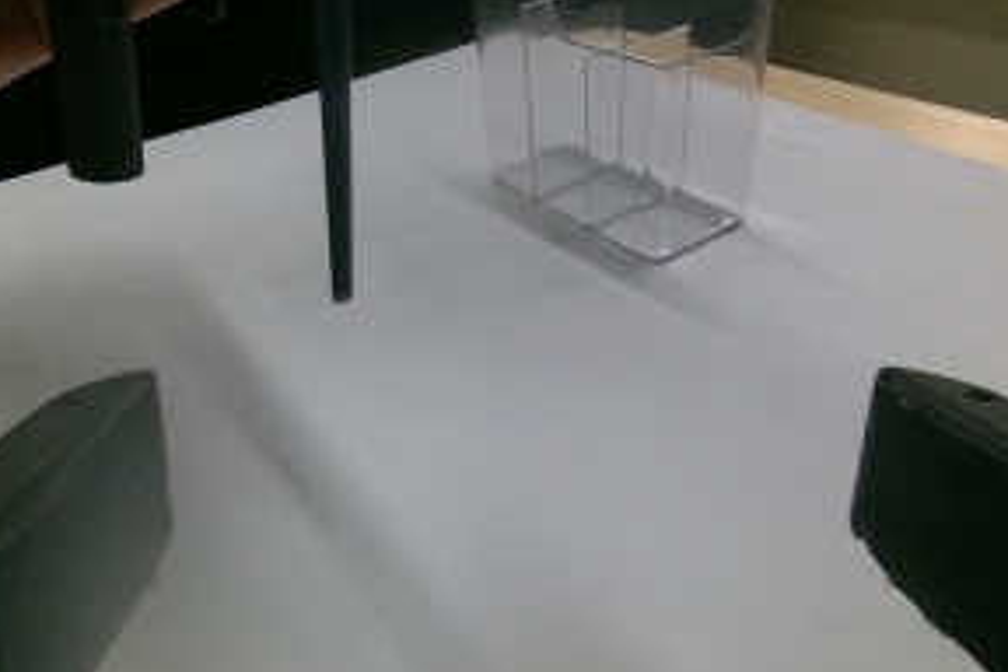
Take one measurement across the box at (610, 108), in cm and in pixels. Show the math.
True span ≈ 12.7 cm
Opposite edges: (486, 94), (757, 126)
Span in the image = √((757 - 486)² + (126 - 94)²) = 273 px
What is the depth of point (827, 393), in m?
0.250
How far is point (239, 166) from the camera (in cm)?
46.6
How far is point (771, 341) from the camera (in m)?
0.275
